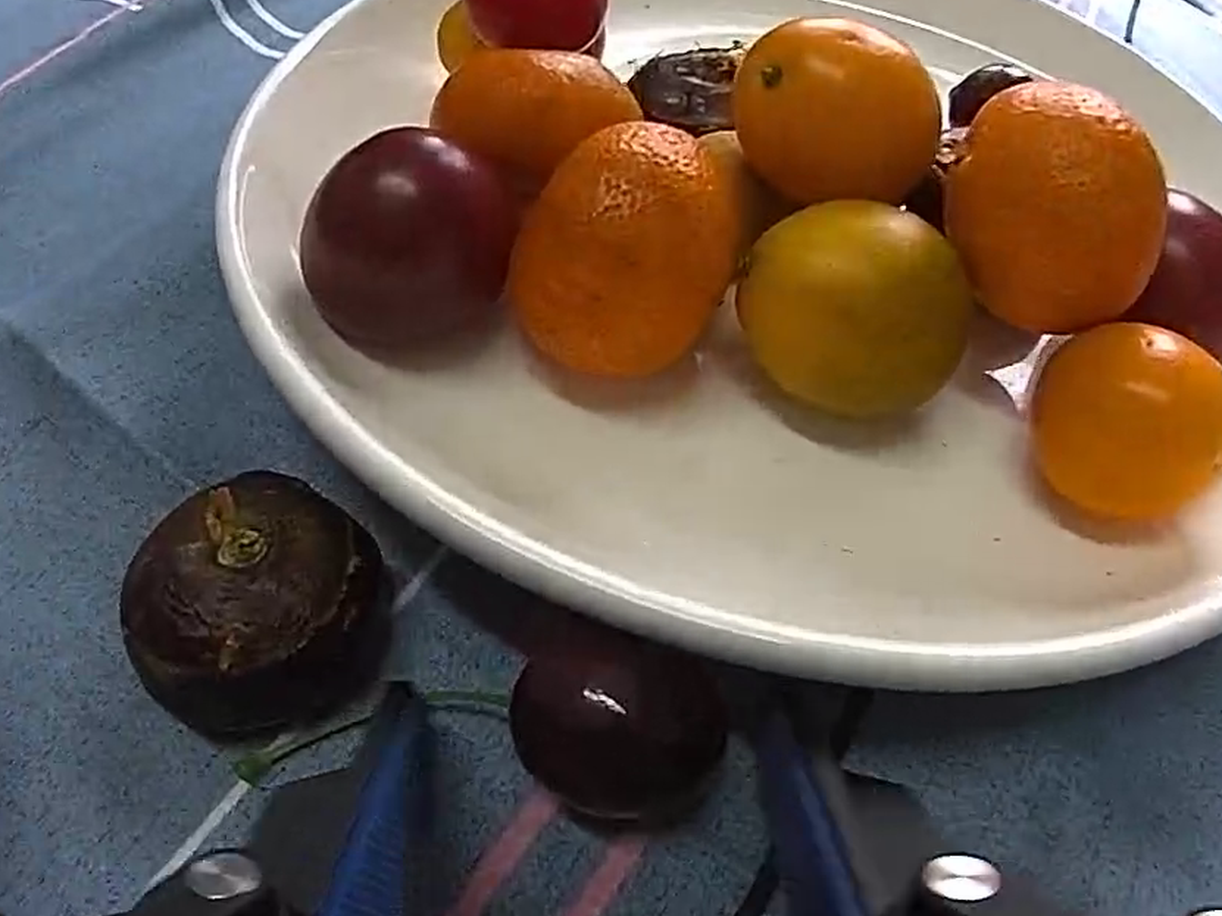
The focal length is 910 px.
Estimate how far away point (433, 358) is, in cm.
16.2
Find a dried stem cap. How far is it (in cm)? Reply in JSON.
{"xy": [255, 602], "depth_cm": 11.8}
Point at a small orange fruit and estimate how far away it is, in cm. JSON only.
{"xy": [1140, 421], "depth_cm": 12.6}
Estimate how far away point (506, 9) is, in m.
0.170
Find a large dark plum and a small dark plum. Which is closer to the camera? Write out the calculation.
Large dark plum: at (409, 241), depth: about 14.2 cm
Small dark plum: at (618, 722), depth: about 10.8 cm
Depths: 10.8 < 14.2
Answer: small dark plum
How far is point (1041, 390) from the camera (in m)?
0.141
